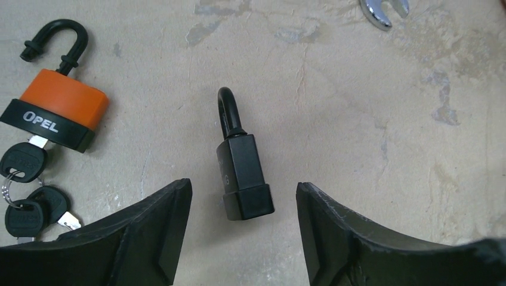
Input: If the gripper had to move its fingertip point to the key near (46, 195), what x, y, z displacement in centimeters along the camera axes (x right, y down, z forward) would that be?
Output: (-12.8, 0.8, 1.6)
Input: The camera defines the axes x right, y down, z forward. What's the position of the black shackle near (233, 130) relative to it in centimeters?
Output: (-1.4, -0.9, 15.4)
